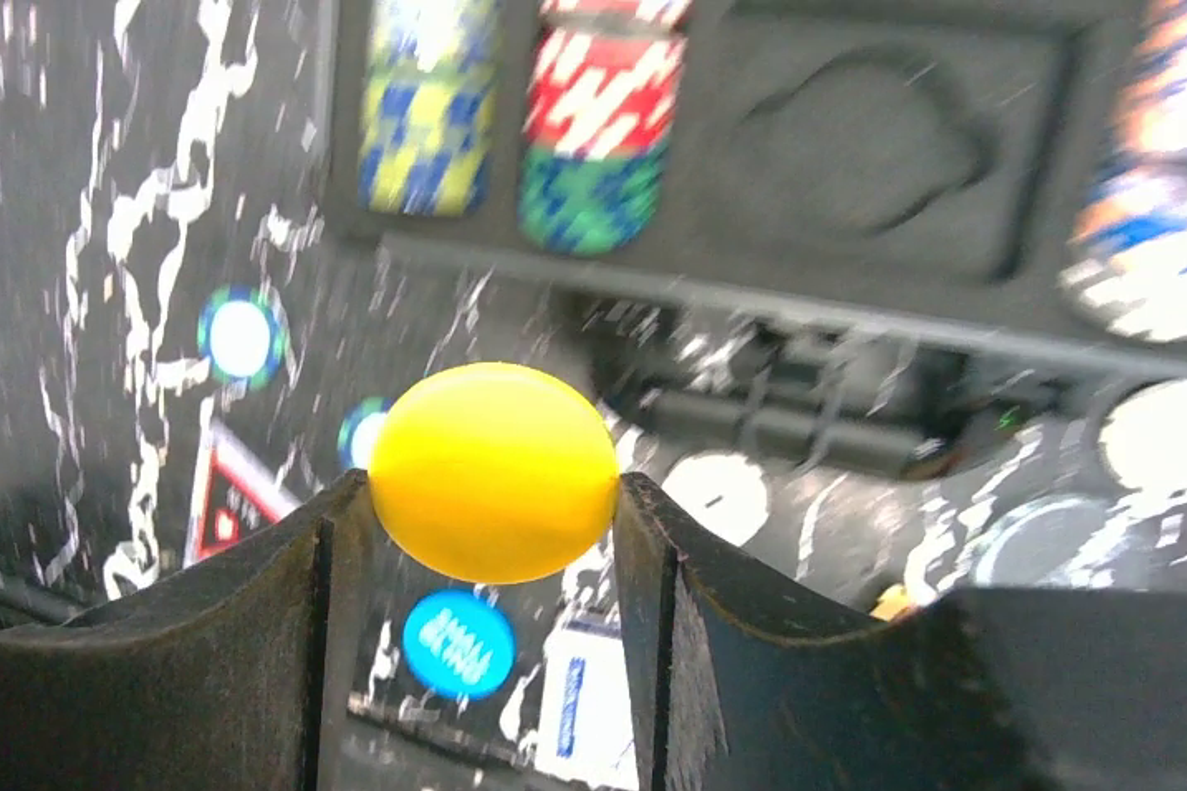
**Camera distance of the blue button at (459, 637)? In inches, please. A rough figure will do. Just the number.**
12

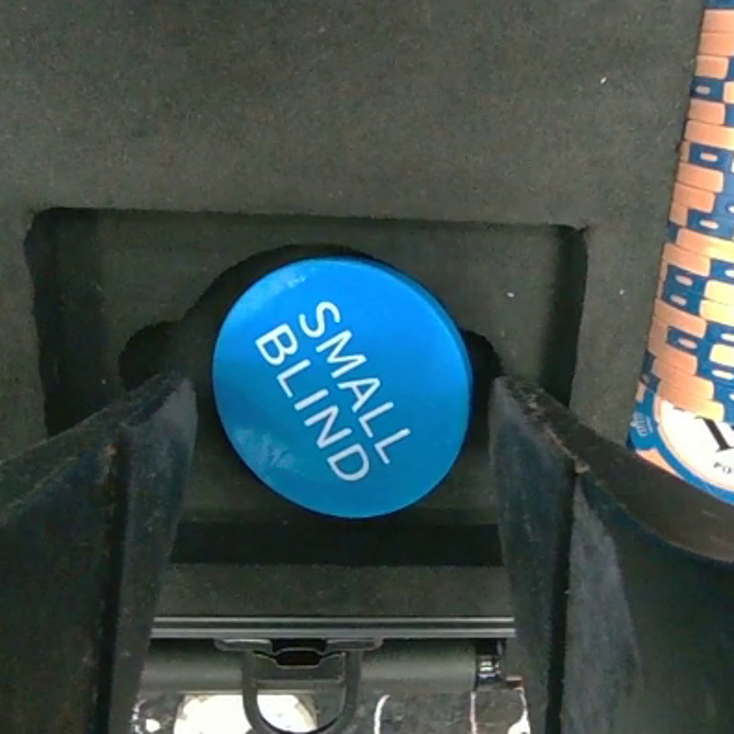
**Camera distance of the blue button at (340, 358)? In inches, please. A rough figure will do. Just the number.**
5

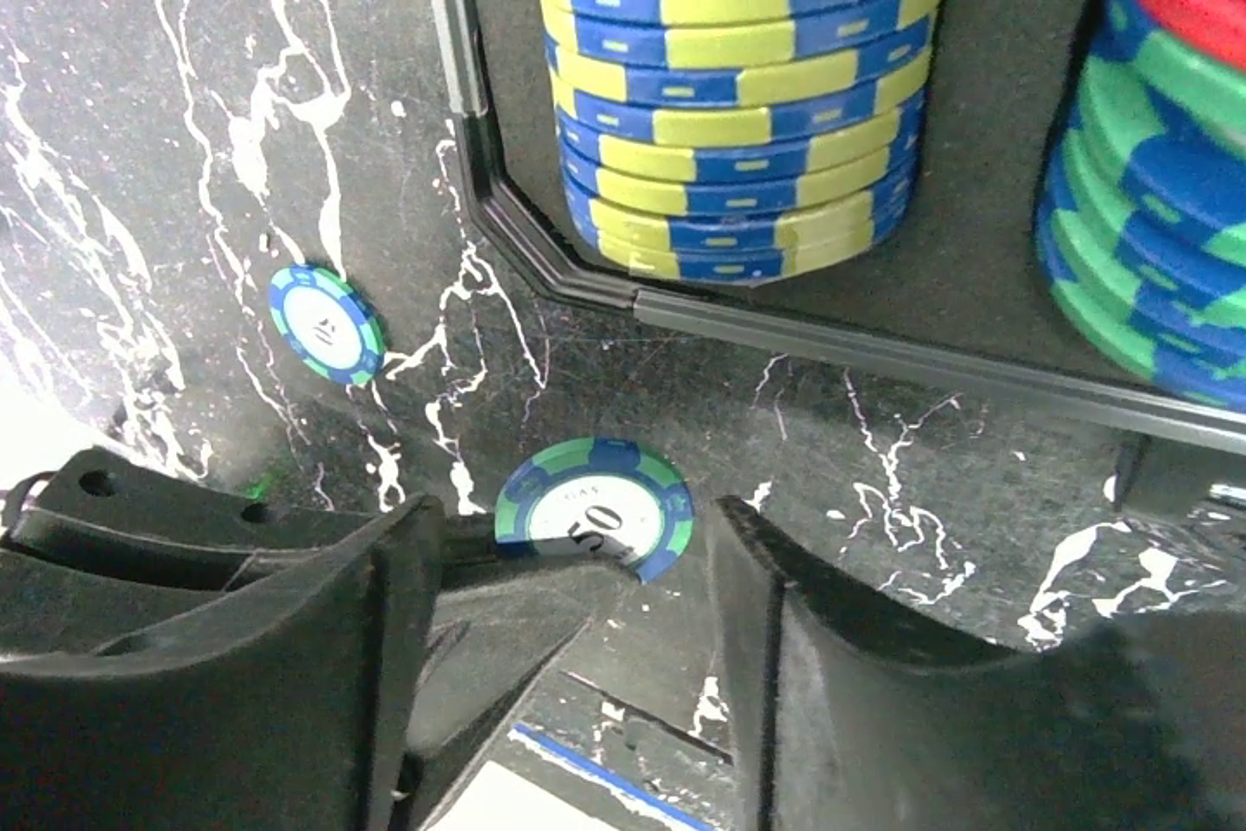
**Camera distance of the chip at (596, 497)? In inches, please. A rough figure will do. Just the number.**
6

